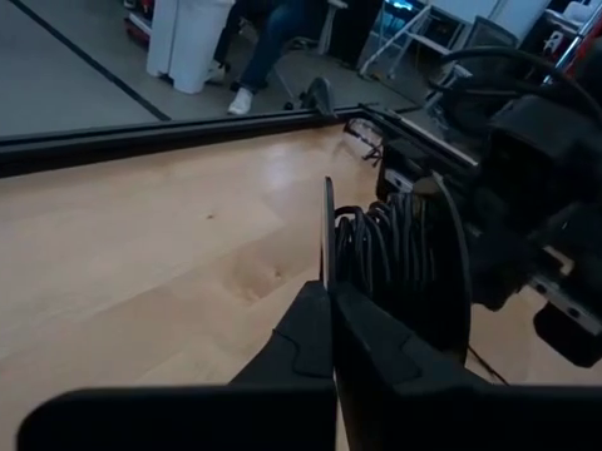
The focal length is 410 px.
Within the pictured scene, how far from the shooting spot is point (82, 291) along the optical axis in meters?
0.222

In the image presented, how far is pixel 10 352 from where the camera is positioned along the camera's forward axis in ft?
0.598

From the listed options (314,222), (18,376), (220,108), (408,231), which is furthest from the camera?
(220,108)

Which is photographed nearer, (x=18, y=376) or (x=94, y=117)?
(x=18, y=376)

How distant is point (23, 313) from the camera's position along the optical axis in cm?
19.9

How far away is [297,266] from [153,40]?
2.694 metres

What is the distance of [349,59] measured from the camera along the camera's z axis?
4.485 m

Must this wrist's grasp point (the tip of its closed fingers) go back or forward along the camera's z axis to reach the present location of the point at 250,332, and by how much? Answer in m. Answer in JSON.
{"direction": "forward", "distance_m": 0.135}

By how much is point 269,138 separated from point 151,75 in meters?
2.441

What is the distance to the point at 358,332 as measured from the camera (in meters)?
0.076

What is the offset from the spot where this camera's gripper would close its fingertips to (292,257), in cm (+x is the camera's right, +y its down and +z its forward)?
(-1.5, 0.5, 20.9)

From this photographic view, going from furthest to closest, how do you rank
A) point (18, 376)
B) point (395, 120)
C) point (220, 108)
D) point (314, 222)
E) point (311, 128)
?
point (220, 108) > point (395, 120) > point (311, 128) > point (314, 222) > point (18, 376)

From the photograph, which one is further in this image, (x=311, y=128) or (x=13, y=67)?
(x=13, y=67)

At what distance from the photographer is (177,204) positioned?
31.6 cm

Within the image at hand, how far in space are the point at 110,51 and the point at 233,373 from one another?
116.63 inches

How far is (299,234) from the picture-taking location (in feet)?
1.133

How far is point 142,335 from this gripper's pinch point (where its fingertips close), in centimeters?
14.6

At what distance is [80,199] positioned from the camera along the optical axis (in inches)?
11.03

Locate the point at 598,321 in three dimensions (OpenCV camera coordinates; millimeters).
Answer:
(160, 51, 217)

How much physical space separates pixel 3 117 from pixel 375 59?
3.979m

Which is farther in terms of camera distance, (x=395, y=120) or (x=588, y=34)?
(x=588, y=34)

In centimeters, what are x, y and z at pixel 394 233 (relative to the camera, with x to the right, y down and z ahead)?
(3.0, 0.3, 13.2)

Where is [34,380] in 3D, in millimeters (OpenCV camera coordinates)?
(-119, 69, 177)

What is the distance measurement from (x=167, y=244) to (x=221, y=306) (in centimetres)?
6.2

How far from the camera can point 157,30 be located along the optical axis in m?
2.505

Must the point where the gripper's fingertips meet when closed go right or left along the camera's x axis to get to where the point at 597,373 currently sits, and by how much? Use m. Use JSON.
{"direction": "right", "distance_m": 0.249}

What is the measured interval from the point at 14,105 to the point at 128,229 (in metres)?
1.928
